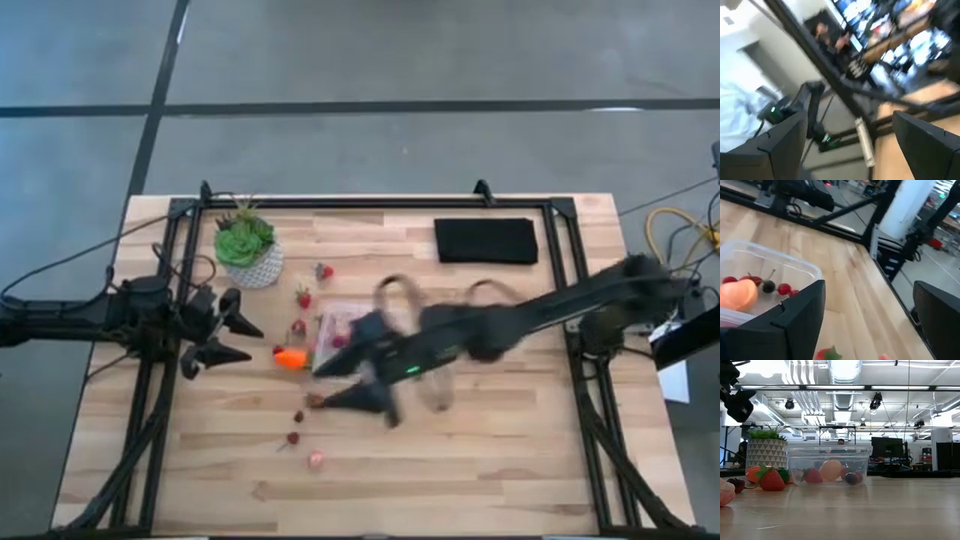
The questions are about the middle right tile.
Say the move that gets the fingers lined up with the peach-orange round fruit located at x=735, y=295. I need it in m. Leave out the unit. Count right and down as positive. [-0.172, 0.087]
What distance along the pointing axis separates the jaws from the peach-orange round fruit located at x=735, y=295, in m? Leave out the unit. 0.130
